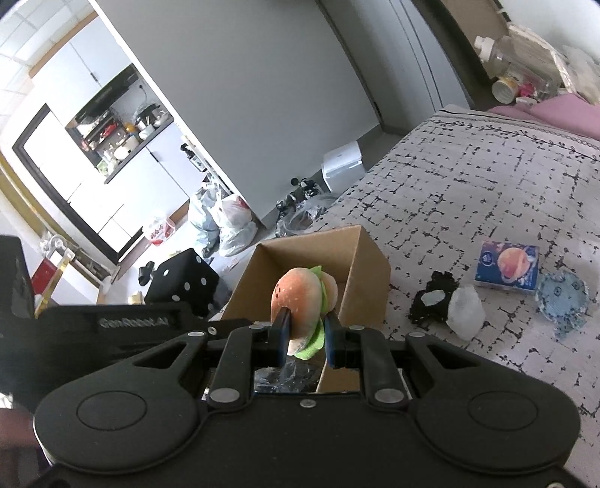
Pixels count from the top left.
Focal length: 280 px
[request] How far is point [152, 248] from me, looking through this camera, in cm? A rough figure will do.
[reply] Somewhere near 225 centimeters.
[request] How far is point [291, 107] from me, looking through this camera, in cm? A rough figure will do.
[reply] Somewhere near 127 centimeters.
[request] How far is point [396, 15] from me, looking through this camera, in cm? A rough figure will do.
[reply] Somewhere near 83 centimeters.
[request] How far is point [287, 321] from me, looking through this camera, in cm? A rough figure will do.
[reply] Somewhere near 12 centimeters.
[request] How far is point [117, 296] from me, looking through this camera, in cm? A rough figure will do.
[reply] Somewhere near 207 centimeters.
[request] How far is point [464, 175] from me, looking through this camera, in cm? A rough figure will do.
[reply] Somewhere near 37 centimeters.
